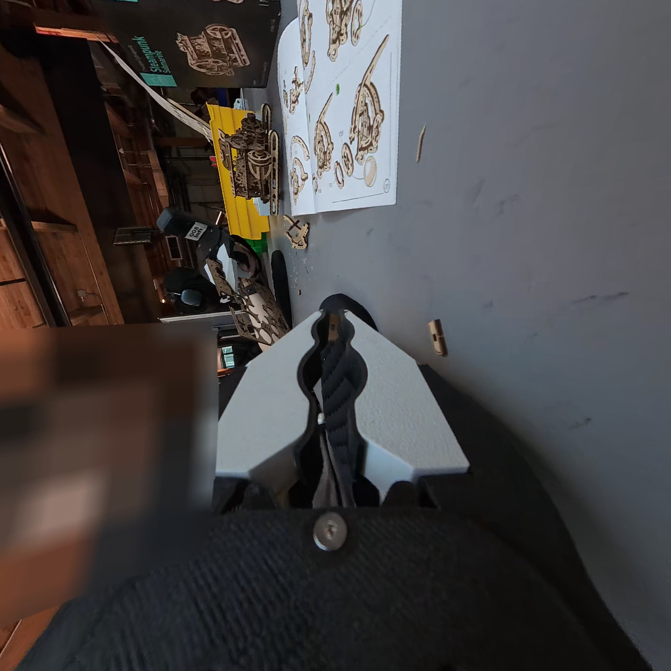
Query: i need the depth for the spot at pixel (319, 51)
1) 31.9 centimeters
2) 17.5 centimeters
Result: 2)
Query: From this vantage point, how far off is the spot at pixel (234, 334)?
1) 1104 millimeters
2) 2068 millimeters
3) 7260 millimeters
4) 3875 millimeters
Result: 1)
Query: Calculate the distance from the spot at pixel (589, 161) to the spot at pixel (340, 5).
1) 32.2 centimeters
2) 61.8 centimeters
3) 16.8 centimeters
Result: 3)
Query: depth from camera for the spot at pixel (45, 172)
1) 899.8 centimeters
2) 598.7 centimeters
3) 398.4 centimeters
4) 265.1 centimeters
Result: 3)
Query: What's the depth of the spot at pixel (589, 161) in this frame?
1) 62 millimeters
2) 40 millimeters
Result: 1)
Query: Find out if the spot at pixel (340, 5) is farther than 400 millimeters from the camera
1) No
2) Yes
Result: 1)
